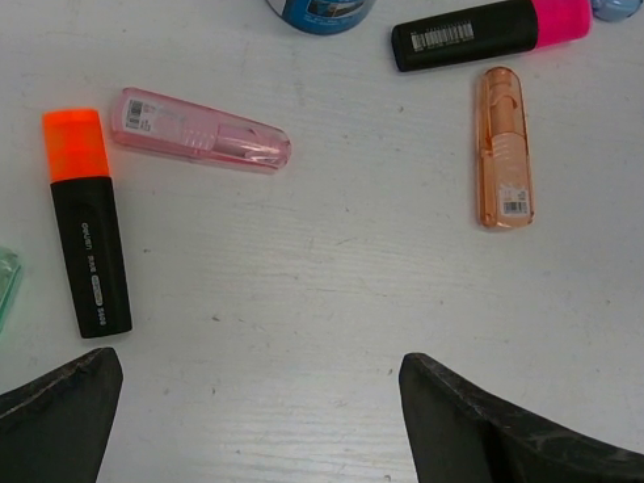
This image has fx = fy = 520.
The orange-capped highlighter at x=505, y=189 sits one hundred eighty-five millimetres from the gripper's fingertips.
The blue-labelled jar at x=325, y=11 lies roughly one hundred eighty-three millimetres from the fingertips.
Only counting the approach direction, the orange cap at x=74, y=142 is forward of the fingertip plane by one hundred twenty-two millimetres.
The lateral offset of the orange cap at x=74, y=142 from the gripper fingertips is eighty-seven millimetres left.
